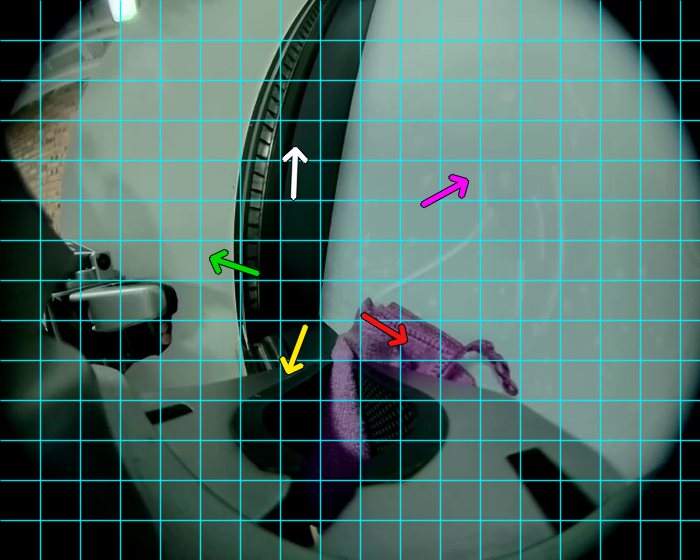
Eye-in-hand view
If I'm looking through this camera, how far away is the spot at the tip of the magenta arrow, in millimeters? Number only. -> 74
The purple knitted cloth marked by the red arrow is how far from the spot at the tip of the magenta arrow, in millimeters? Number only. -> 104
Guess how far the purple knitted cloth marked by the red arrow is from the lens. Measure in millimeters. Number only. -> 101
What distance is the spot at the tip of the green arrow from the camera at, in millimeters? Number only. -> 212
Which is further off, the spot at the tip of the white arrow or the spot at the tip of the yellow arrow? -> spot at the tip of the white arrow
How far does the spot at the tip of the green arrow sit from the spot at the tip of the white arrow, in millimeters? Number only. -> 204
